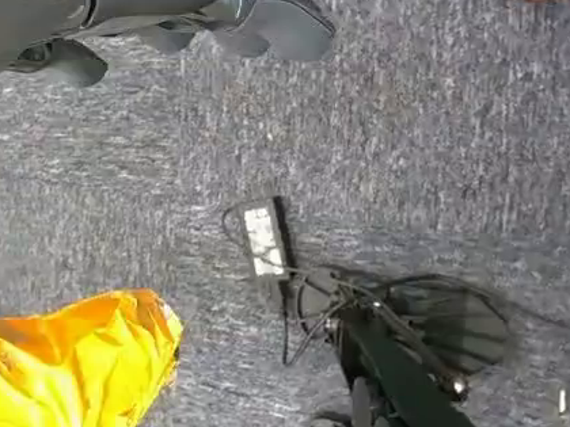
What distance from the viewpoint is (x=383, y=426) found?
0.442 meters

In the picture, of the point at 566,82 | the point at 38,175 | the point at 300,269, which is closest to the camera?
the point at 566,82

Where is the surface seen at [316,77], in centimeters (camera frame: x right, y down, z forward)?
(3.7, -16.9, 73.6)

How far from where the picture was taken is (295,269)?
0.771m

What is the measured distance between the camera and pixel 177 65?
81.0 cm

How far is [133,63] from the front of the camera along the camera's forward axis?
836 millimetres

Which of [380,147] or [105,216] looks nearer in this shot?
[380,147]

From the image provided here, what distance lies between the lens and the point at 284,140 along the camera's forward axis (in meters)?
0.765

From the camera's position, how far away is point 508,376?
2.305 ft

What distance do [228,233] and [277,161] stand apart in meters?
0.125

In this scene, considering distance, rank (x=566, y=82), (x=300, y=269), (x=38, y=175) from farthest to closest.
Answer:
(x=38, y=175), (x=300, y=269), (x=566, y=82)

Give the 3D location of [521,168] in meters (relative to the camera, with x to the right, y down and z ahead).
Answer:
(0.246, -0.048, 0.666)

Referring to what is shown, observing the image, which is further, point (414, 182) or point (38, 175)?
point (38, 175)

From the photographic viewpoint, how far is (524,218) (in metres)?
0.673

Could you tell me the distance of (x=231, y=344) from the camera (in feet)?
2.759

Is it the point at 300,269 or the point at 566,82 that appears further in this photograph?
the point at 300,269

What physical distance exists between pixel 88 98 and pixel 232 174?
27.9 centimetres

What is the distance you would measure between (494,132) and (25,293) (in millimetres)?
797

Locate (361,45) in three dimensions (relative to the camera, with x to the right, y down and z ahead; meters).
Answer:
(0.088, -0.201, 0.711)

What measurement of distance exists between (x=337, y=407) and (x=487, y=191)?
1.098ft

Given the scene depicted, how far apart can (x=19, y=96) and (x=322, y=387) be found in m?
0.674

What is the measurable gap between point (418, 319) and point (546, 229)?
16.7 centimetres

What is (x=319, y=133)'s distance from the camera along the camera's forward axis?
74.6cm
